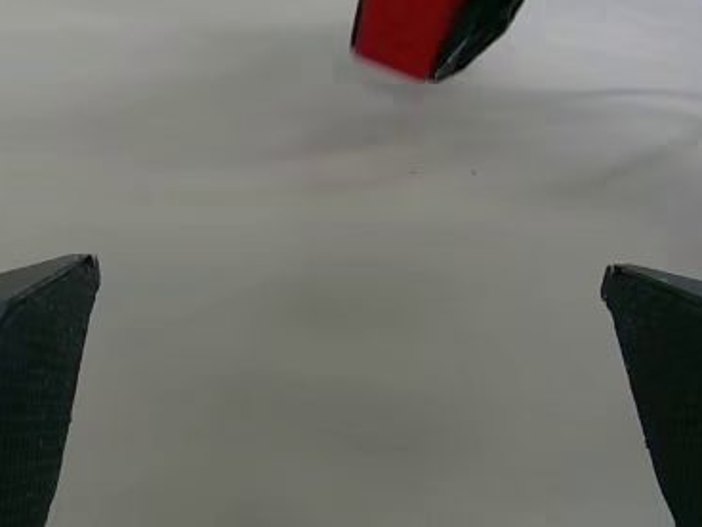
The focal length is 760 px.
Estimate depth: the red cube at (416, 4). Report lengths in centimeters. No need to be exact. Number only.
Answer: 30
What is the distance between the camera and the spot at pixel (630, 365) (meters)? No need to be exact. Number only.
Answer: 0.10
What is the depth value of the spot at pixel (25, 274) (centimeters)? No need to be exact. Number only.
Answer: 9
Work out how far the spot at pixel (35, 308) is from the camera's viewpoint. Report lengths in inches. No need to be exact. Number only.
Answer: 3
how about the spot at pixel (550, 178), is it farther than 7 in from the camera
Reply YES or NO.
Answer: YES
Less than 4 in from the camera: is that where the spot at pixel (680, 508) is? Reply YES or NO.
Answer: YES
